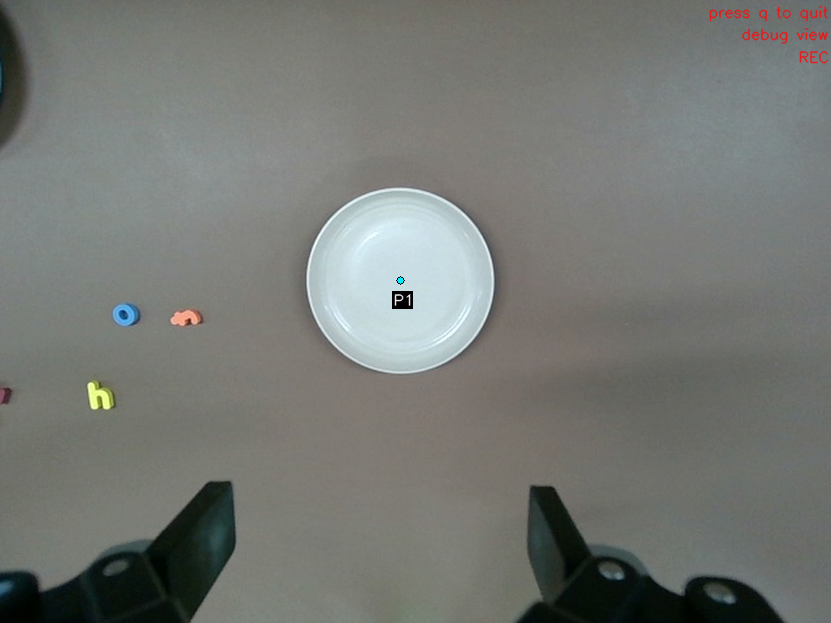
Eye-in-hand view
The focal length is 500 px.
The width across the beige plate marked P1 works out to 20.1 centimeters.
